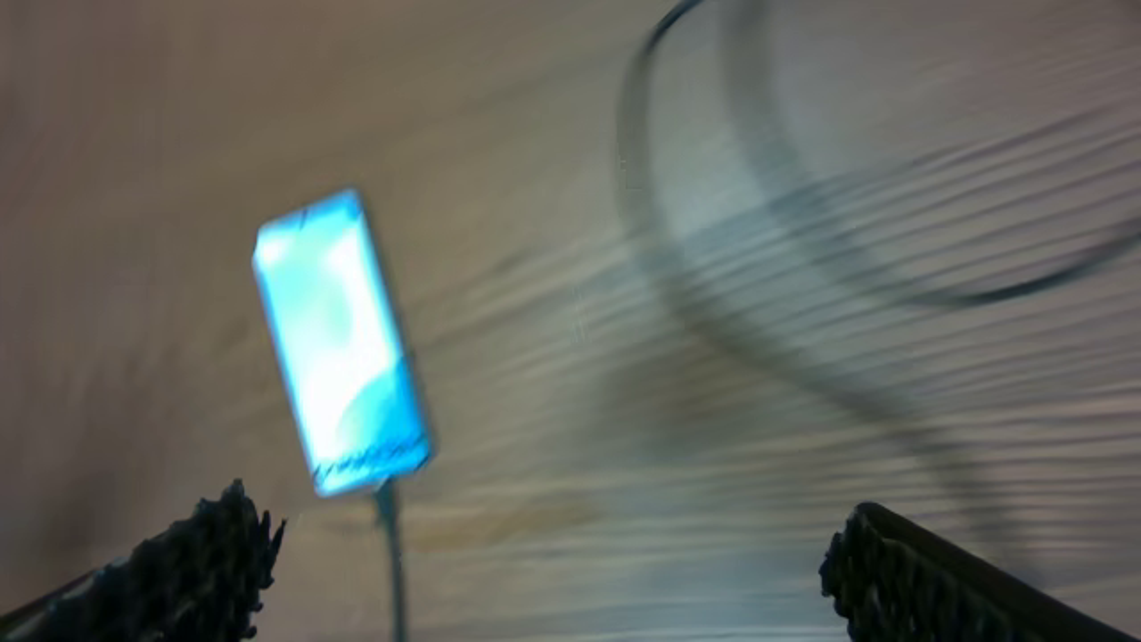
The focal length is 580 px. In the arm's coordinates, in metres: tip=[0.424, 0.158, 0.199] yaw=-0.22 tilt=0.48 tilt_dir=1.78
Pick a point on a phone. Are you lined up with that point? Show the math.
Phone: at (343, 359)
Going straight down, the gripper lands at: (651, 388)
Gap right in the picture ≈ -0.170 m
Gap up in the picture ≈ 0.011 m
Picture right, in the arm's axes = (cos(yaw), sin(yaw)) = (cos(-0.22), sin(-0.22)) = (0.976, -0.218)
Picture up, in the arm's axes = (-sin(yaw), cos(yaw)) = (0.218, 0.976)
Move = gap right * picture right + gap up * picture up = -0.170 * (0.976, -0.218) + 0.011 * (0.218, 0.976) = (-0.164, 0.048) m
New position = tip + move = (0.424, 0.158) + (-0.164, 0.048) = (0.260, 0.206) m
Distance to move = sqrt((-0.164)^2 + 0.048^2) = 0.171 m
Lined up (within 0.02 m)? 0.171 >= 0.02, so no
